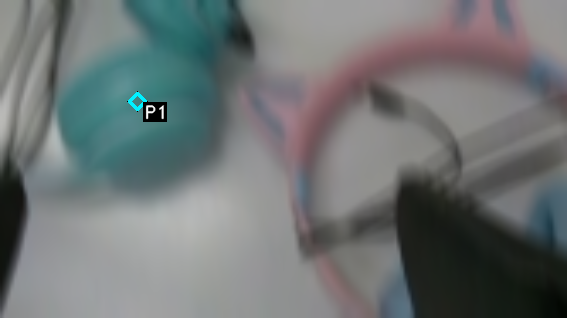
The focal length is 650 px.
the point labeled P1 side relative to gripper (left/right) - left
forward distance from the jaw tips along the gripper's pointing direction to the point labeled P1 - 12.7 cm
